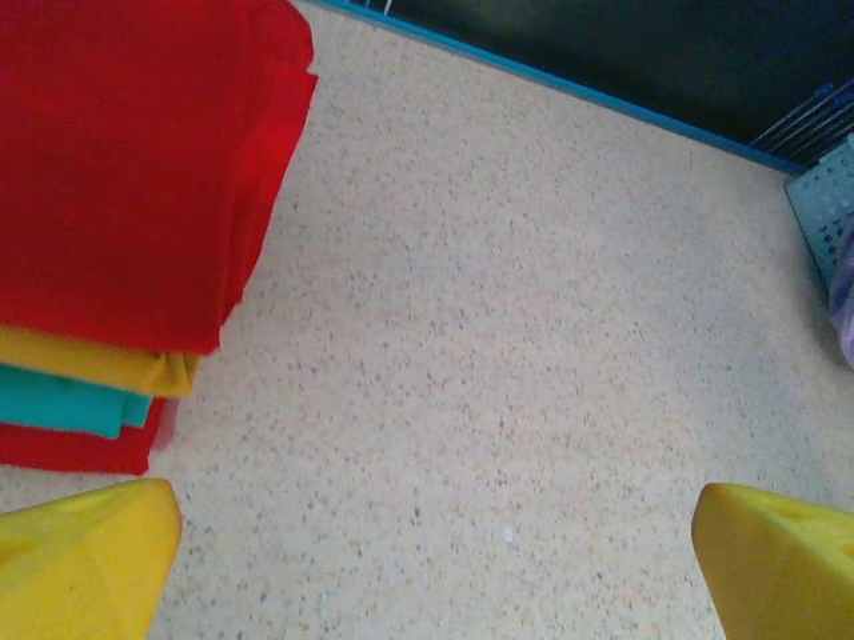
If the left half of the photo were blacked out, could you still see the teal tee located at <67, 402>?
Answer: No
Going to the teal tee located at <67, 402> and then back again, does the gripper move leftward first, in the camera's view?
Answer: Yes
